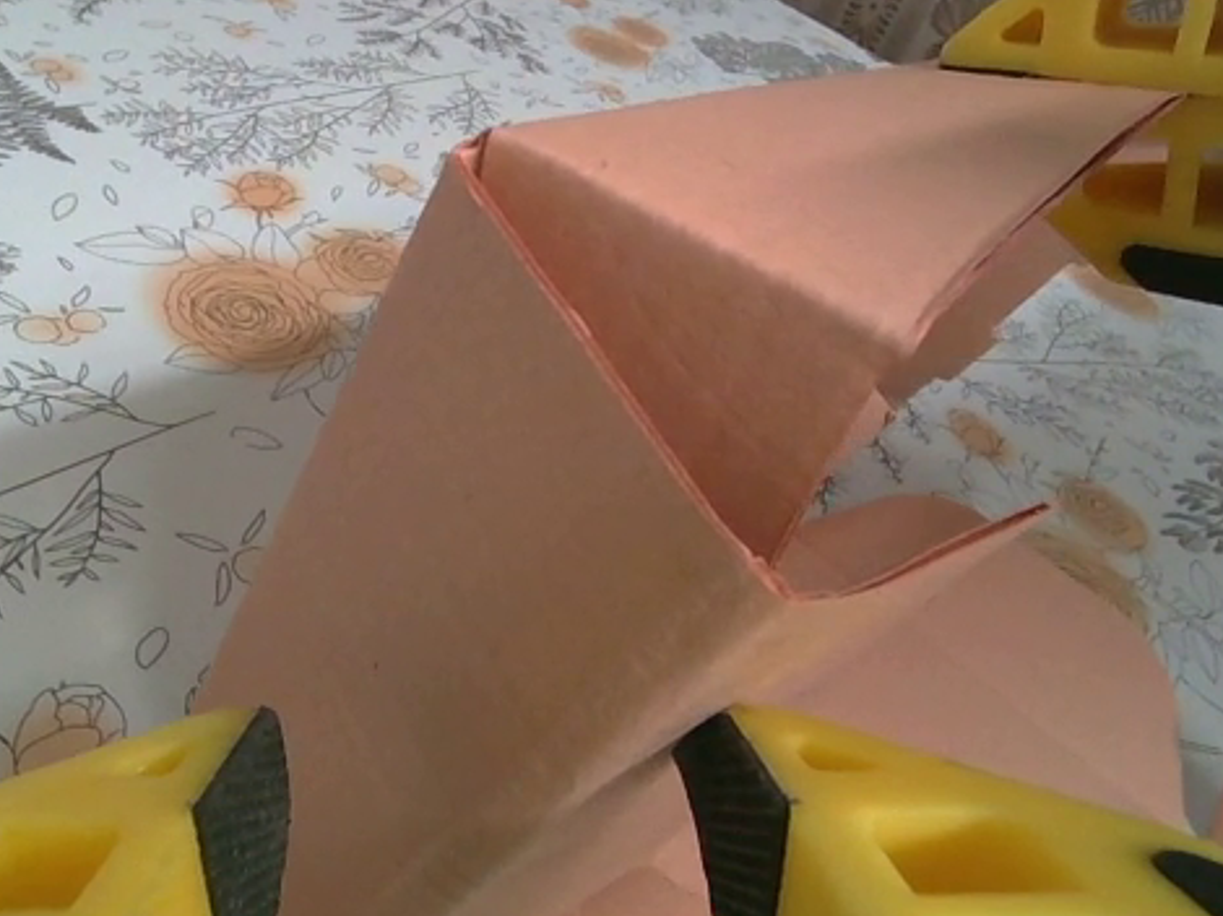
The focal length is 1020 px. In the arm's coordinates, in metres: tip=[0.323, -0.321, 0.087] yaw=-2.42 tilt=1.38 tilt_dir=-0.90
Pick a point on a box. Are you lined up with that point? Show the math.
Box: pixel (539, 539)
Where the gripper would land if lowered vertically: (488, 754)
Gap right in the image ≈ -0.002 m
Gap up in the image ≈ 0.003 m
Image right, in the arm's axes = (cos(yaw), sin(yaw)) = (cos(-2.42), sin(-2.42)) = (-0.751, -0.661)
Image up, in the arm's axes = (-sin(yaw), cos(yaw)) = (0.661, -0.751)
Move = gap right * image right + gap up * image up = -0.002 * (-0.751, -0.661) + 0.003 * (0.661, -0.751) = (0.003, -0.001) m
Goal = tip + move = (0.323, -0.321) + (0.003, -0.001) = (0.326, -0.322) m
Length of the move = sqrt(0.003^2 + (-0.001)^2) = 0.003 m
Lined up (within 0.02 m)? 0.003 < 0.02, so yes
